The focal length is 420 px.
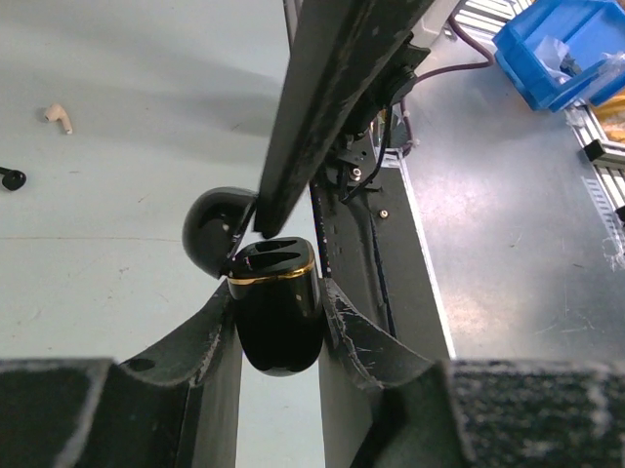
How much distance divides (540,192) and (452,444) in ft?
2.199

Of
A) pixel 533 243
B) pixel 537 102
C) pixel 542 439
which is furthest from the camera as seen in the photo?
pixel 537 102

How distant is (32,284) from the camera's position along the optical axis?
0.313 m

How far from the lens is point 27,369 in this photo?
0.106ft

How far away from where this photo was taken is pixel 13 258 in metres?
0.316

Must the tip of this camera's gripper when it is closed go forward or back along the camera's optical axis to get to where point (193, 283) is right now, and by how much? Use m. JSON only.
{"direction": "forward", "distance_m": 0.214}

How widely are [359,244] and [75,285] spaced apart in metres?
0.271

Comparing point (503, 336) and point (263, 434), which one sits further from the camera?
point (503, 336)

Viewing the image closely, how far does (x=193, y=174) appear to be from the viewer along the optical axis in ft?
1.360

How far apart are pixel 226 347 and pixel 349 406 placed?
0.058m

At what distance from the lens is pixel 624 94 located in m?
1.074

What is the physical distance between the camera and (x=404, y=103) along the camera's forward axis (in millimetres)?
586

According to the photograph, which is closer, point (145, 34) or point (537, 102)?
point (145, 34)

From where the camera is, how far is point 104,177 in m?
0.376

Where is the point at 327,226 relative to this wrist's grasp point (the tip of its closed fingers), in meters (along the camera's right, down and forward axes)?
(0.025, -0.027, 0.296)

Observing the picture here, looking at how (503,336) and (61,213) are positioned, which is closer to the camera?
(61,213)

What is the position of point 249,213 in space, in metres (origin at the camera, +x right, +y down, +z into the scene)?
(-0.015, -0.005, 0.102)

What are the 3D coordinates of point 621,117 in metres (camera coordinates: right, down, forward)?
(0.770, -0.292, 1.086)

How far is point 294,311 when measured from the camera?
0.107 m

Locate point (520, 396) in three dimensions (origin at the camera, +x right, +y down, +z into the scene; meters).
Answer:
(0.016, 0.012, 0.032)

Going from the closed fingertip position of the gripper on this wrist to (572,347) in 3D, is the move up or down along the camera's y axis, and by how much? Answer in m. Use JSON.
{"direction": "down", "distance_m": 0.112}

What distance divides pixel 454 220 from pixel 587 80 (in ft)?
1.202

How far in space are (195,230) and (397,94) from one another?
37.4 centimetres

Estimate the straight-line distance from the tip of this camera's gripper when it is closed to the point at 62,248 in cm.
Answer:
27.0

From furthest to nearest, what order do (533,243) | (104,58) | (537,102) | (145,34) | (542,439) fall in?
(537,102)
(533,243)
(145,34)
(104,58)
(542,439)

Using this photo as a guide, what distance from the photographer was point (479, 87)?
0.687 m

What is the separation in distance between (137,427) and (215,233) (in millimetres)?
73
